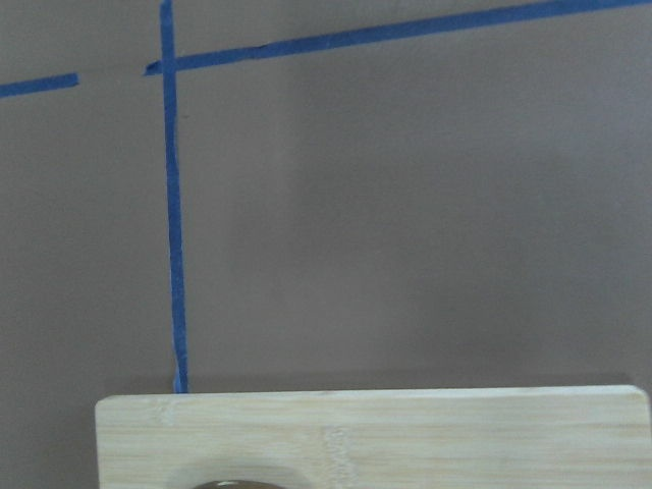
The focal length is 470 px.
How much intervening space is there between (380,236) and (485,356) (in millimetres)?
96

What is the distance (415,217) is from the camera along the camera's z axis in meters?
0.296

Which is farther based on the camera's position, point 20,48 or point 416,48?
point 20,48

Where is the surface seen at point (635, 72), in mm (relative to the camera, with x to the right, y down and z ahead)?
(180, -99, 273)

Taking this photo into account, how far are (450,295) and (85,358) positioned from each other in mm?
259

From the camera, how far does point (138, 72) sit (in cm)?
33.5

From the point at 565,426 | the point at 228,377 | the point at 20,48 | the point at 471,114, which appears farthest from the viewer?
the point at 20,48

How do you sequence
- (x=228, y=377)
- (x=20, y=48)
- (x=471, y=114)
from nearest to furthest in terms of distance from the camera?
(x=471, y=114), (x=228, y=377), (x=20, y=48)

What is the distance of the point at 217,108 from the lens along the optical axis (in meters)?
0.323

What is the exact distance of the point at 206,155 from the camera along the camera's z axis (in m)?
0.323

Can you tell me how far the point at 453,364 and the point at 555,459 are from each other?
0.241ft

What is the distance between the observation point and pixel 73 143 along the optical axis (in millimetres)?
343

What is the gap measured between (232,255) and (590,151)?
0.758 feet

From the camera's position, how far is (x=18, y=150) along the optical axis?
0.352 metres

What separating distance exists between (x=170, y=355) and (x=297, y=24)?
0.240m

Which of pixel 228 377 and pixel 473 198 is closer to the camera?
pixel 473 198

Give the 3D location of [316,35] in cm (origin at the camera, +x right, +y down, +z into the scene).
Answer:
(-0.7, -13.7, 31.1)

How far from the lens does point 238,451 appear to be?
295 mm

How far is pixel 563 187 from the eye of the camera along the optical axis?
0.916 feet

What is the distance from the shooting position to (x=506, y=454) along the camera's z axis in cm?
26.6

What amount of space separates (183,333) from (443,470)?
187 millimetres

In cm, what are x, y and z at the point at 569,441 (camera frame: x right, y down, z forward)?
(13.5, 11.0, 26.1)
